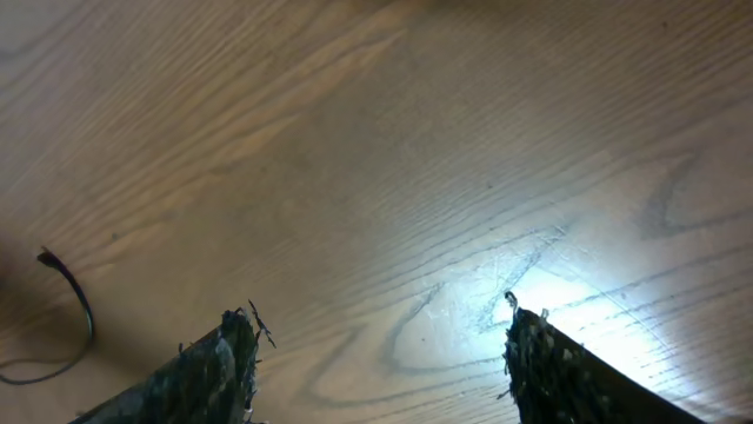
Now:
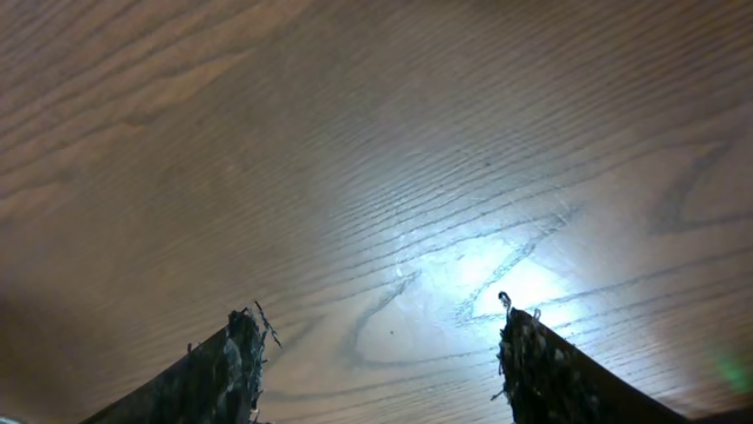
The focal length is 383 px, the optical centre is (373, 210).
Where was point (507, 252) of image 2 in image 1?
[516, 262]
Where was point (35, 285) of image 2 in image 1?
[140, 306]
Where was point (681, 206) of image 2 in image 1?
[667, 212]
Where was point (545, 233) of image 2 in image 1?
[547, 243]
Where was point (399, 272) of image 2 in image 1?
[425, 283]
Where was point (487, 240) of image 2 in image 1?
[498, 252]
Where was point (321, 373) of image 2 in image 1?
[364, 380]
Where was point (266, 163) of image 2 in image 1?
[314, 197]
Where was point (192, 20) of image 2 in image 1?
[260, 96]
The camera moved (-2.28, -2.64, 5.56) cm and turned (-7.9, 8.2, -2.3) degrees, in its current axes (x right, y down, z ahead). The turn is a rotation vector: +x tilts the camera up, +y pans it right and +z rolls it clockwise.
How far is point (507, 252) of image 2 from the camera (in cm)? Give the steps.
Same point in image 1: (516, 262)
Lens distortion: small
Without the rotation = (516, 262) rotated by (7.9, -8.2, 2.3) degrees = (454, 212)
Parallax in x = 454 − 507 = -53 px
Pixels from centre = 454 − 373 = 81 px
Depth = (focal length × move right − pixels from centre × move ahead) / parallax = (383 × (-2.28) − 81 × 5.56) / (-53) = (-873.24 − 450.36) / (-53) = -1323.6 / (-53) = 25.0 cm
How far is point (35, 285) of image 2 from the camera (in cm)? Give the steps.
Same point in image 1: (140, 306)
Lens distortion: small
Without the rotation = (140, 306) rotated by (7.9, -8.2, 2.3) degrees = (61, 247)
Parallax in y = 247 − 285 = -38 px
Pixels from centre = 247 − 210 = 37 px
Depth = (focal length × move down − pixels from centre × move ahead) / parallax = (383 × (-2.64) − 37 × 5.56) / (-38) = (-1011.12 − 205.72) / (-38) = -1216.84 / (-38) = 32.0 cm
